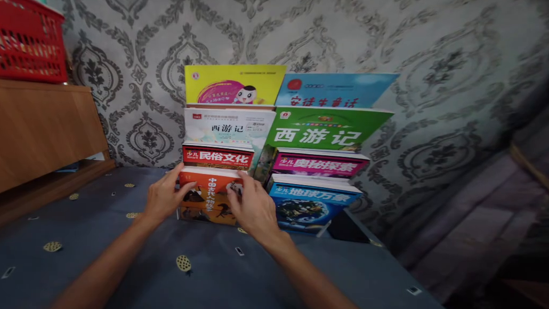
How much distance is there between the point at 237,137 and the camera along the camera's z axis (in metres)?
0.356

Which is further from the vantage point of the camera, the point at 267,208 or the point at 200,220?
the point at 200,220

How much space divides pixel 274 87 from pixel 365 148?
581 millimetres

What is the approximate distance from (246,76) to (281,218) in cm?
40.9

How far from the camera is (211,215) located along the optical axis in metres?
0.398

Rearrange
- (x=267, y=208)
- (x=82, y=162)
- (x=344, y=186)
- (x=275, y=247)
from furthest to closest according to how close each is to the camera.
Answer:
(x=82, y=162)
(x=344, y=186)
(x=267, y=208)
(x=275, y=247)

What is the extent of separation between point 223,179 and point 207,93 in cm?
23.5

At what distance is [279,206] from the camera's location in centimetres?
40.3

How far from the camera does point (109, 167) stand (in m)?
0.529

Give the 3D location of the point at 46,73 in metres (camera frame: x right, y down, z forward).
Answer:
(-0.555, -0.293, 0.261)

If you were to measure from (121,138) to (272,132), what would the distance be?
65.6cm

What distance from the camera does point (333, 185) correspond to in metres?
0.395

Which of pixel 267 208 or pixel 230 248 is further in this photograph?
pixel 230 248

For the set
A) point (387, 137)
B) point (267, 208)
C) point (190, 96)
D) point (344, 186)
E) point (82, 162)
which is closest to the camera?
point (267, 208)

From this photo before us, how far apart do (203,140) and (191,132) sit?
0.033m

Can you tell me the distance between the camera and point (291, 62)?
0.593 m

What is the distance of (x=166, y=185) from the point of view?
264mm

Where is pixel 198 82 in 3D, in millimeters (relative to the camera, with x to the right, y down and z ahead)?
(-139, -189, 317)

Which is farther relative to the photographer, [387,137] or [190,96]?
[387,137]

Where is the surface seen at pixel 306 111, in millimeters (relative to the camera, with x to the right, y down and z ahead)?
(47, -98, 353)

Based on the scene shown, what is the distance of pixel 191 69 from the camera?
0.300 m

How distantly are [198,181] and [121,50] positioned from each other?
0.626 meters

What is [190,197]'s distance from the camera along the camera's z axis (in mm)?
355
